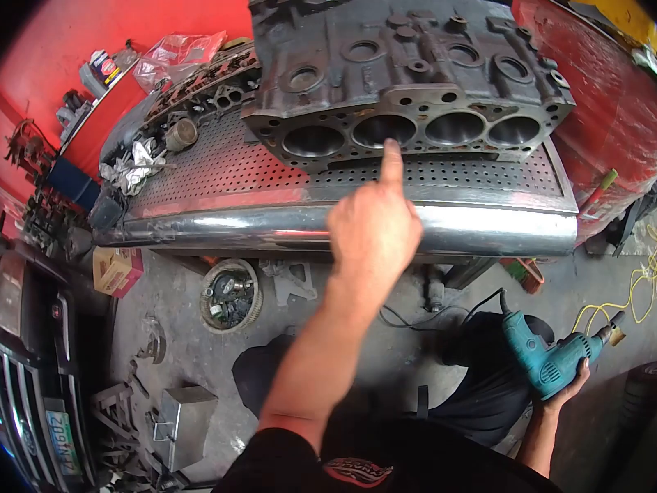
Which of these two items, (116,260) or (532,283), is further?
(116,260)

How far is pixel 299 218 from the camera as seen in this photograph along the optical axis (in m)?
0.35

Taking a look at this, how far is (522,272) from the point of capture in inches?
28.00

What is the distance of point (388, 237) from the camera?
21.8cm

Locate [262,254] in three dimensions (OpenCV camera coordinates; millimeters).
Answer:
(-207, 25, 775)

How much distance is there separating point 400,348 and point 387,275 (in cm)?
68.1

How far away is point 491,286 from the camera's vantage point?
785mm

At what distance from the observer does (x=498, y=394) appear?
1.119 ft

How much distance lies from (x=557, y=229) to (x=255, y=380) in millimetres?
544

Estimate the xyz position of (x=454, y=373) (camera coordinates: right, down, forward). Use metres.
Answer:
(0.419, 0.427, 0.695)

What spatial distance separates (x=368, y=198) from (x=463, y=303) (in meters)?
0.78

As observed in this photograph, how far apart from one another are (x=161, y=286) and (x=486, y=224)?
1.46 metres

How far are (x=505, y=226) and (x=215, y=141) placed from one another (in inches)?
22.73

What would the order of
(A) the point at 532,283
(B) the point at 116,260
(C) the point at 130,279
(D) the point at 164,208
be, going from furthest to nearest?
(C) the point at 130,279
(B) the point at 116,260
(A) the point at 532,283
(D) the point at 164,208

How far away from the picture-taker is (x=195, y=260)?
3.058 ft

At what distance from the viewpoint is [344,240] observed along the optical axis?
0.24 metres

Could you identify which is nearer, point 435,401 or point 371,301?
point 371,301

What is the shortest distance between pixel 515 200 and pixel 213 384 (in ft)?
3.83

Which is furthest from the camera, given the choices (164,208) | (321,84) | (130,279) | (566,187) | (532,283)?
(130,279)

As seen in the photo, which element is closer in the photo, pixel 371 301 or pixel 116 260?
pixel 371 301

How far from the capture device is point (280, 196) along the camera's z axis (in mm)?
357

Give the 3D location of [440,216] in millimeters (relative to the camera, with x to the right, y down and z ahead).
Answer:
(140, -39, 296)

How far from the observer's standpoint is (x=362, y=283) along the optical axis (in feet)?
0.73
